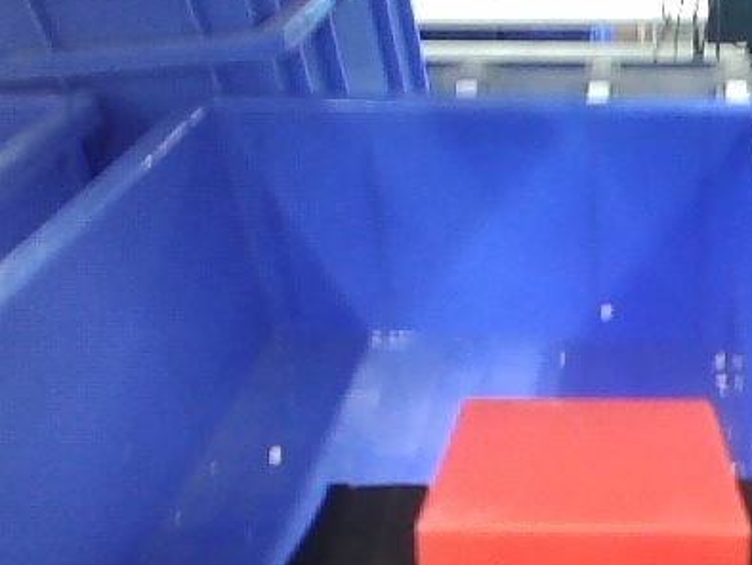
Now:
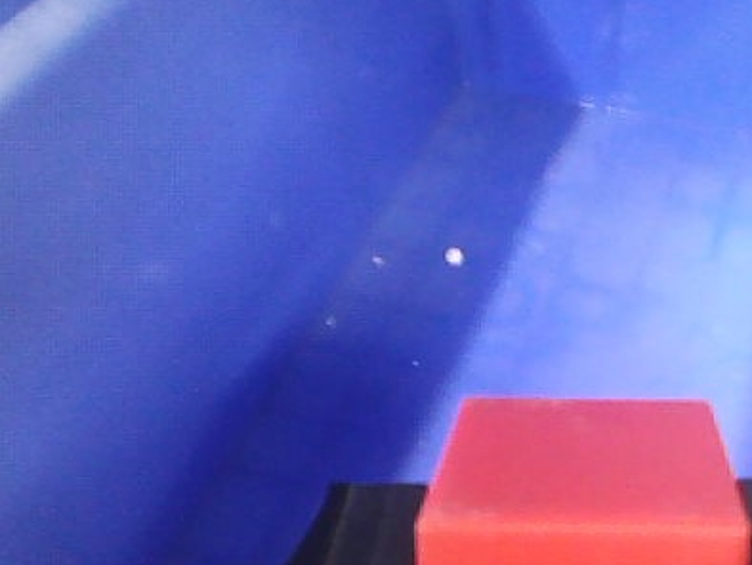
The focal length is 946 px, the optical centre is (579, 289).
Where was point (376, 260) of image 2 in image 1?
[213, 465]
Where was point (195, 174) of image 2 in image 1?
[75, 401]
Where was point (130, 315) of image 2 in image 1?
[31, 503]
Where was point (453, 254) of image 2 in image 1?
[275, 452]
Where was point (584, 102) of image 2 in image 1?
[371, 330]
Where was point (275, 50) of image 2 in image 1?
[129, 312]
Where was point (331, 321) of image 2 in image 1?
[178, 515]
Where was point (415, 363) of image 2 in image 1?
[249, 535]
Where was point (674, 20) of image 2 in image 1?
[427, 263]
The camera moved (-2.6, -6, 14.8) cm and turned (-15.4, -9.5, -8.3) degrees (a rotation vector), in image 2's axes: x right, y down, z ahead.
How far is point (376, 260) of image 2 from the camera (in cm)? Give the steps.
Match in image 1: (213, 465)
Lens distortion: small
With the camera's turn undone = (213, 465) rotated by (15.4, 9.5, 8.3) degrees = (384, 166)
Shift in y = 166 - 260 = -94 px
Pixels from centre = 166 - 289 = -123 px
Depth = (focal length * move down - pixels from centre * move ahead) / shift = (946 * (-6) - (-123) * 14.8) / (-94) = (-5676 - (-1820.4)) / (-94) = -3855.6 / (-94) = 41.0 cm
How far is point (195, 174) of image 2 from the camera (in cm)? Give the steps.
Match in image 1: (75, 401)
Lens distortion: small
With the camera's turn undone = (75, 401) rotated by (15.4, 9.5, 8.3) degrees = (264, 87)
Shift in y = 87 - 174 = -87 px
Pixels from centre = 87 - 289 = -202 px
Depth = (focal length * move down - pixels from centre * move ahead) / shift = (946 * (-6) - (-202) * 14.8) / (-87) = (-5676 - (-2989.6)) / (-87) = -2686.4 / (-87) = 30.9 cm
